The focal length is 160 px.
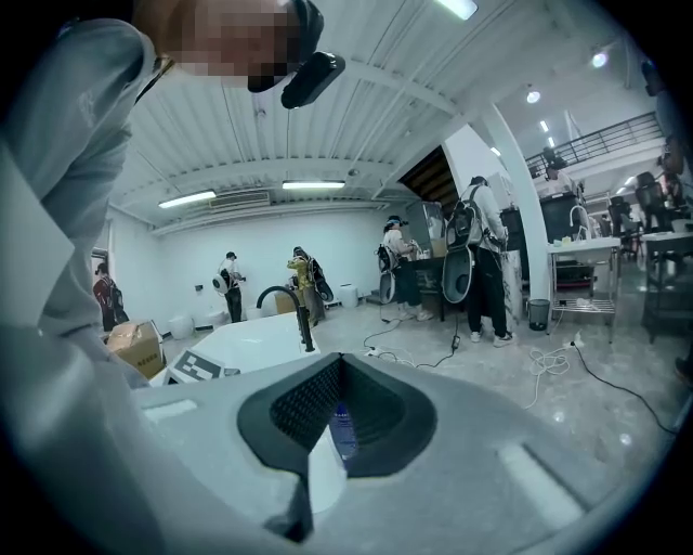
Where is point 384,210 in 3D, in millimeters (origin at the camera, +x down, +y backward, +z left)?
(-1887, -4649, -1251)

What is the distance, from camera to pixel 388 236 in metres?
2.161

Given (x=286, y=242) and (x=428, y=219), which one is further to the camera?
(x=286, y=242)

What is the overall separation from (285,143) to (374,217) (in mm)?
3109

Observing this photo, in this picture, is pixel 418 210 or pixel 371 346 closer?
pixel 371 346

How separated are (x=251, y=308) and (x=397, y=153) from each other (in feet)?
13.803

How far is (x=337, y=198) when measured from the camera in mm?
4237

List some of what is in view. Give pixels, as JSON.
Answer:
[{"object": "bottle", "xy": [341, 429]}]

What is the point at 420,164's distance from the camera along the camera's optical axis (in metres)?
2.670

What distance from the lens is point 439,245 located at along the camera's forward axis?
2354 millimetres

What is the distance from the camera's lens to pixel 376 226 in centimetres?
454.2

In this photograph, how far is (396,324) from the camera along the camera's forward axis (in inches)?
84.77

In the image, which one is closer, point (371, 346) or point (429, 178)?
point (371, 346)

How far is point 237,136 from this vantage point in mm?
1570

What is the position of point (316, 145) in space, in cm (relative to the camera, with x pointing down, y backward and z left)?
(-200.8, -217.1, 41.5)

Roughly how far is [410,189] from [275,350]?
12.792 ft

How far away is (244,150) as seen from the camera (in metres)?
1.867

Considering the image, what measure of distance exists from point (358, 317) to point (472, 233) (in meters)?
2.234
